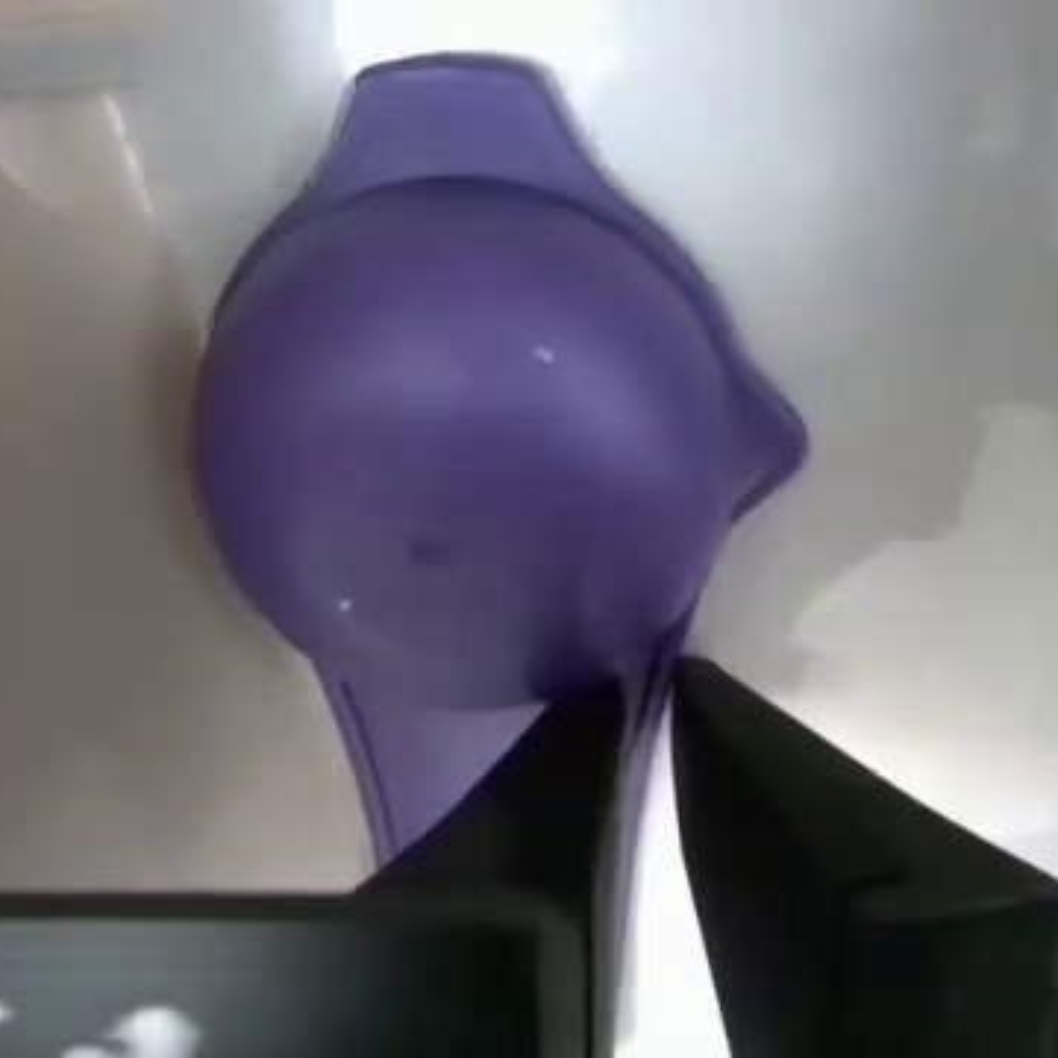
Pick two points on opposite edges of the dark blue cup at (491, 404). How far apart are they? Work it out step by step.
Physical span ≈ 5.3 cm
Endpoints: (221, 550), (711, 287)
Span in pixels = √((711 - 221)² + (550 - 287)²) = 556 px
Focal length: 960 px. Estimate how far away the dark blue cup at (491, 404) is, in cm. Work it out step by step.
Distance = focal length × physical span / span in pixels = 960 × 5.3 / 556 = 9.2 cm
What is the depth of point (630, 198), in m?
0.080
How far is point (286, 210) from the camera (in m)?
0.088
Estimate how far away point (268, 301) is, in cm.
8.3
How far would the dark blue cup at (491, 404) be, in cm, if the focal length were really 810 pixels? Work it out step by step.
Distance = focal length × physical span / span in pixels = 810 × 5.3 / 556 = 7.7 cm
